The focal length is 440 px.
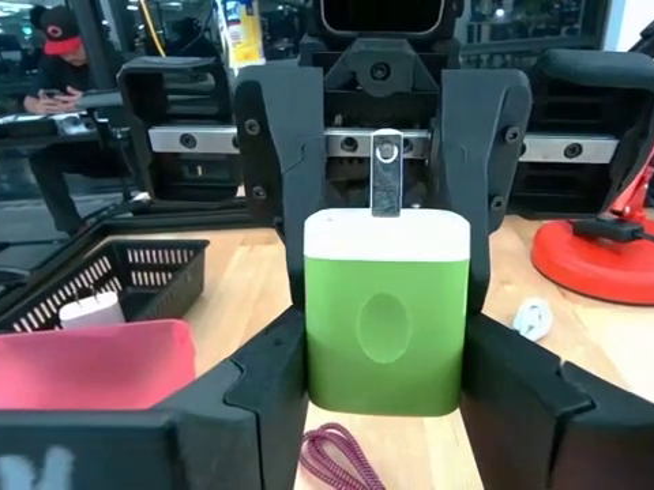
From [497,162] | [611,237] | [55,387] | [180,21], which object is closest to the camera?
[497,162]

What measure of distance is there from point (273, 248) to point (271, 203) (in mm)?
372

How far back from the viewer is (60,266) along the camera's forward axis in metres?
0.499

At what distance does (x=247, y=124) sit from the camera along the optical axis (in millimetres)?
148

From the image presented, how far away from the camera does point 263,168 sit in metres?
0.156

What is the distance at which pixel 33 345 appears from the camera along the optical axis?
29.3 cm

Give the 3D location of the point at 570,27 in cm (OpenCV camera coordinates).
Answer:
(176.5, -157.8, 316.2)

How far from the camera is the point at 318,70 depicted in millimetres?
144

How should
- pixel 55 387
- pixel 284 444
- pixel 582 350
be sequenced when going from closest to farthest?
pixel 284 444, pixel 55 387, pixel 582 350

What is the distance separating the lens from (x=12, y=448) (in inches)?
1.43

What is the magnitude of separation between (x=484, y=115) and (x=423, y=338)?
0.082m

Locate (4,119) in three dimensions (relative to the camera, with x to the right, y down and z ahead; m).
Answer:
(-1.282, -0.501, 1.762)

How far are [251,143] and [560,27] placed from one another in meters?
3.803

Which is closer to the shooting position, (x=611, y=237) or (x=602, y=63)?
(x=602, y=63)

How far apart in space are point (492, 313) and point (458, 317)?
0.323 m

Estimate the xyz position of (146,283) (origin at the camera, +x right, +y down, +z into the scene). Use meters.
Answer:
(-0.186, 0.040, 0.455)

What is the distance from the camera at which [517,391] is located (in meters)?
0.069

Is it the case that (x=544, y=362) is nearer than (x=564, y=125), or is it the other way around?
(x=544, y=362)

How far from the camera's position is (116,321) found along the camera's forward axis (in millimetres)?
360

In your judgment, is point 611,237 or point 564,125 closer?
point 564,125

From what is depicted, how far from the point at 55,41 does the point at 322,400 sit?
109.11 inches

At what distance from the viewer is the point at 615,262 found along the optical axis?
0.387 m

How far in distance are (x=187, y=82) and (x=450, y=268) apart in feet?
0.409
